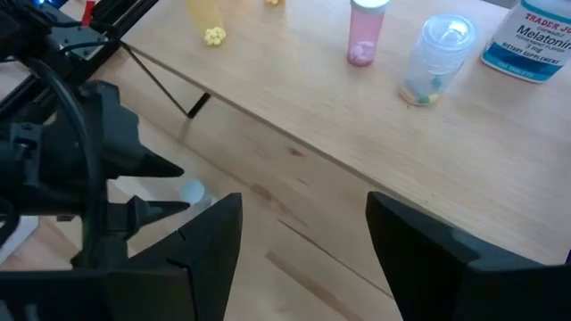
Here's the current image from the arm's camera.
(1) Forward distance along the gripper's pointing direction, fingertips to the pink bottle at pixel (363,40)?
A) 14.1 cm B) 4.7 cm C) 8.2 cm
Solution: A
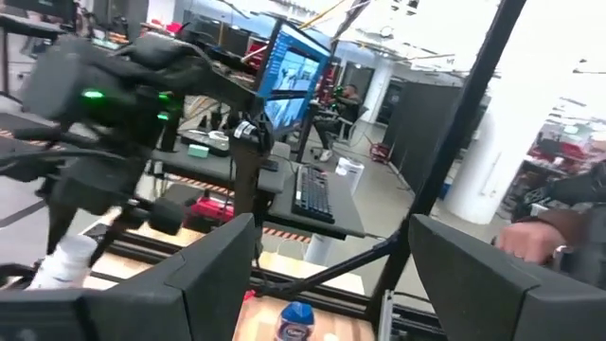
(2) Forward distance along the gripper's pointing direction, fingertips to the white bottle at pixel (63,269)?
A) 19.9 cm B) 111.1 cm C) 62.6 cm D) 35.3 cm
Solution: A
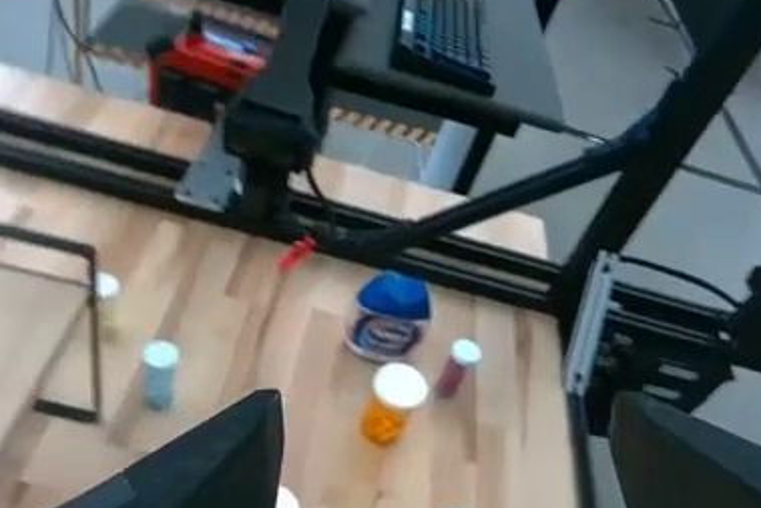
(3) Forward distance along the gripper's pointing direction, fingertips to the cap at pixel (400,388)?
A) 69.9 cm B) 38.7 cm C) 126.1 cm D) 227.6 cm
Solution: B
